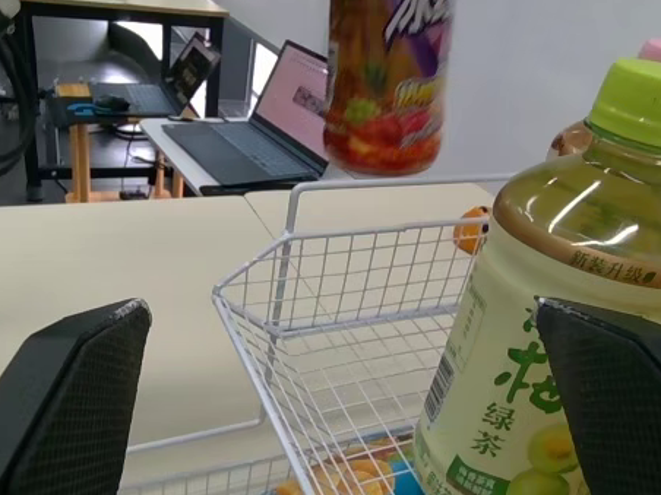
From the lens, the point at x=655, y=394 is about 7.2 cm away.
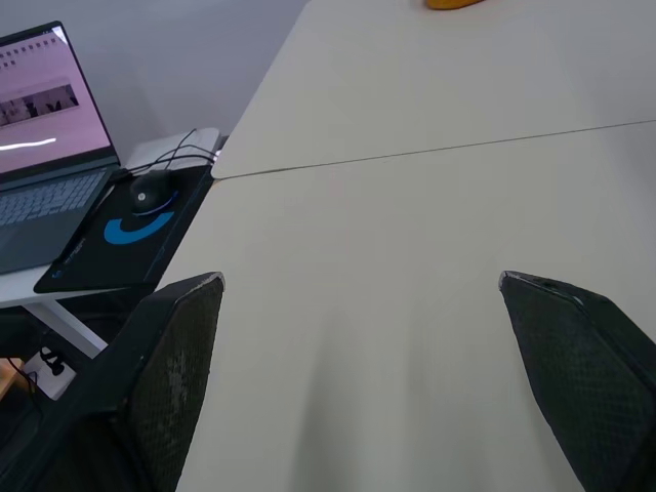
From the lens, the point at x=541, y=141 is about 21.2 cm away.
